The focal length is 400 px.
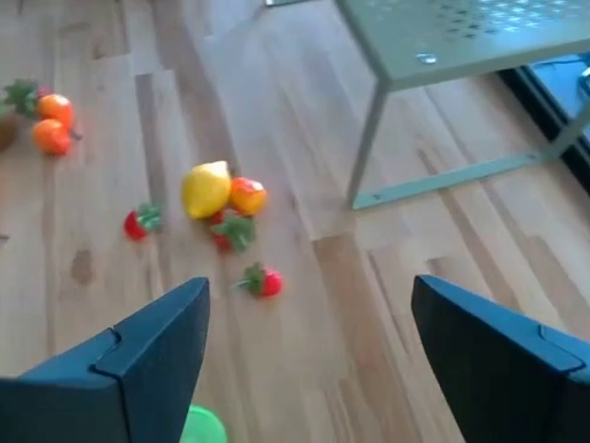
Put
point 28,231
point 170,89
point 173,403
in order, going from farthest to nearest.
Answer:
point 170,89 → point 28,231 → point 173,403

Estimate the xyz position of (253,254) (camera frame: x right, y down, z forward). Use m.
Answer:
(-0.036, 0.028, 0.346)

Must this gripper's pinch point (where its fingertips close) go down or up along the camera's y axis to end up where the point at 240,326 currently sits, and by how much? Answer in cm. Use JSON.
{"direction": "down", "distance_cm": 6.5}

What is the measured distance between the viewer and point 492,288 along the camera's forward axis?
0.341 meters

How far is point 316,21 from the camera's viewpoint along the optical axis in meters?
0.498

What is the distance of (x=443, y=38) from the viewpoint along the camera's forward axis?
26.1cm

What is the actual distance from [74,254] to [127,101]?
0.590 ft

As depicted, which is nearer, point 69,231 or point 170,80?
point 69,231

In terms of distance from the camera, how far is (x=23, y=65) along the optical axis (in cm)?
44.0

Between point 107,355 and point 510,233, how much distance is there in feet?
1.250

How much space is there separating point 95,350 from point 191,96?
1.337 ft

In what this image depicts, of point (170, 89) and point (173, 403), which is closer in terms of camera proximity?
point (173, 403)

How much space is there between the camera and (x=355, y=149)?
40.6 cm

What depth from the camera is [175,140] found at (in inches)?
15.75

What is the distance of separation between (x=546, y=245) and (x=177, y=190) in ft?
1.119

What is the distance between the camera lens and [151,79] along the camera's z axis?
17.30 inches

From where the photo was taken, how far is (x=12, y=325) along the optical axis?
1.002 ft

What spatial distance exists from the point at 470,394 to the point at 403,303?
0.258 meters

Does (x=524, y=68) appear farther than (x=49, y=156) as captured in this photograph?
Yes

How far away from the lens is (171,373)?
2.97 inches

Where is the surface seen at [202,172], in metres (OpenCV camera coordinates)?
(-0.080, -0.042, 0.340)

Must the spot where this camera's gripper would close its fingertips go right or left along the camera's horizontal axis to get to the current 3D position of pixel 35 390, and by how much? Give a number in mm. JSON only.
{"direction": "left", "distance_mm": 33}

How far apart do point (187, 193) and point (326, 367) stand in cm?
18.0

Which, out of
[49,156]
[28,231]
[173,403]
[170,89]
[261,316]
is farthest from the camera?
[170,89]

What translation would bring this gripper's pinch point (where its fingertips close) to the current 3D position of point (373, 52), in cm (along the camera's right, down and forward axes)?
(4.3, -12.6, 14.5)

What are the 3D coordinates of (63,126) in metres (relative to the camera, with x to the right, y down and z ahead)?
(-0.233, -0.096, 0.389)

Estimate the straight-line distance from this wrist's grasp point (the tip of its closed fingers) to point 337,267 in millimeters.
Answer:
237
